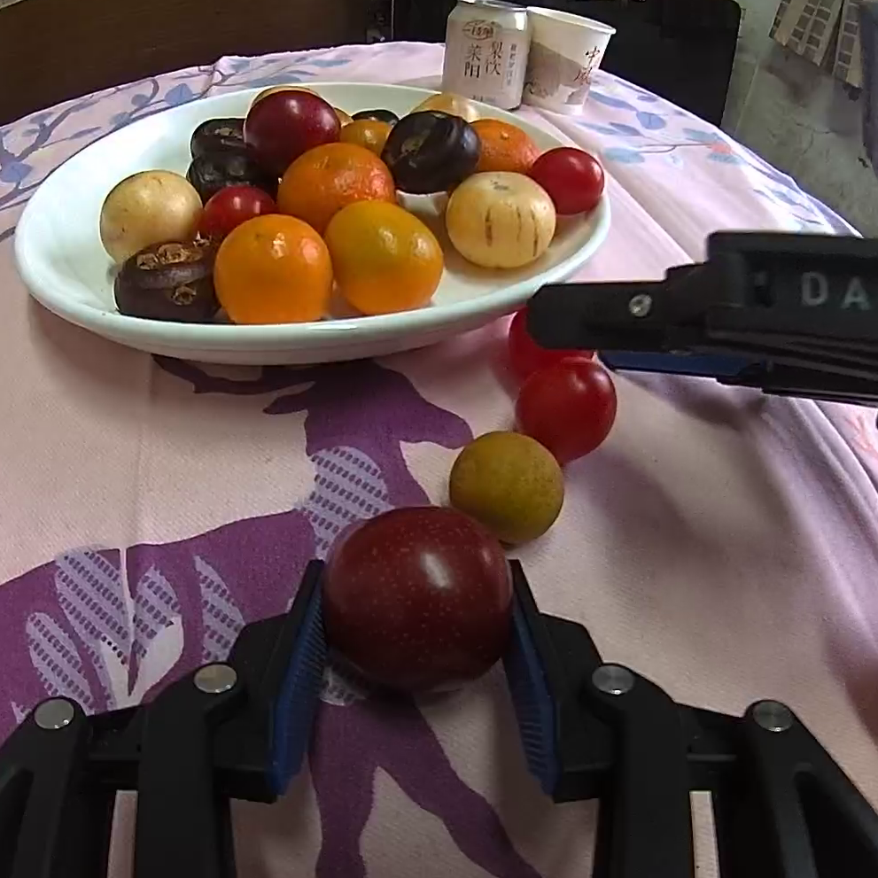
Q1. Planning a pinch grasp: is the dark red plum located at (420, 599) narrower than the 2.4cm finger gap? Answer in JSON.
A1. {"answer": false}

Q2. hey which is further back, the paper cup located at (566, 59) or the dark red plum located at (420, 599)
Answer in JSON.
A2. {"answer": "paper cup"}

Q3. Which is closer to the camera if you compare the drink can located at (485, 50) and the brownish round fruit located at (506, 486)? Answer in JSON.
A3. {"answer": "brownish round fruit"}

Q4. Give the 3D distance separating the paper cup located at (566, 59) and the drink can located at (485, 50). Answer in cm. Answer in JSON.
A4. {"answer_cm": 6.8}

